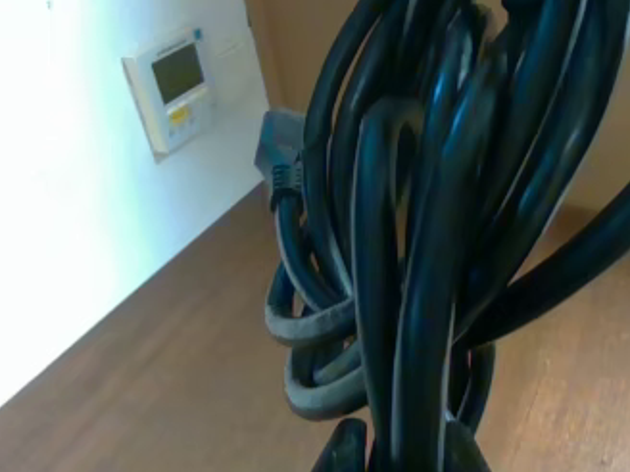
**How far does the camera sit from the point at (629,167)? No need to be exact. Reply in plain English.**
It's roughly 742 mm from the lens.

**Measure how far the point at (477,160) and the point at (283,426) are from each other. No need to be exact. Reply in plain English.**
I'd say 539 mm.

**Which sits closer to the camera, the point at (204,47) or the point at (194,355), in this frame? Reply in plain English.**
The point at (194,355) is in front.

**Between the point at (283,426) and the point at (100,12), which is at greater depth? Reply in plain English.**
Probably the point at (100,12).

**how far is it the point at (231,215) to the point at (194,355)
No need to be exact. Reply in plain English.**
Straight line: 281 mm.

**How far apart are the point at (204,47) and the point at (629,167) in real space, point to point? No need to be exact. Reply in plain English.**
Approximately 567 mm.

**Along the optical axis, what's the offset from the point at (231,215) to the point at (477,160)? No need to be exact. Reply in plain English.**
My estimate is -841 mm.

